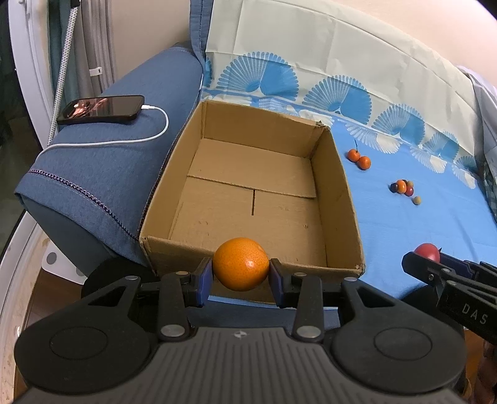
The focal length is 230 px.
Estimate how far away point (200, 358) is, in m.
0.05
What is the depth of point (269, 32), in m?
0.57
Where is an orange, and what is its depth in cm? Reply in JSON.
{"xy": [241, 263], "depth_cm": 13.2}
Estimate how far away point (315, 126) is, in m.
0.46
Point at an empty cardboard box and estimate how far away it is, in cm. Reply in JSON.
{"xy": [335, 199], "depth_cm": 37.8}
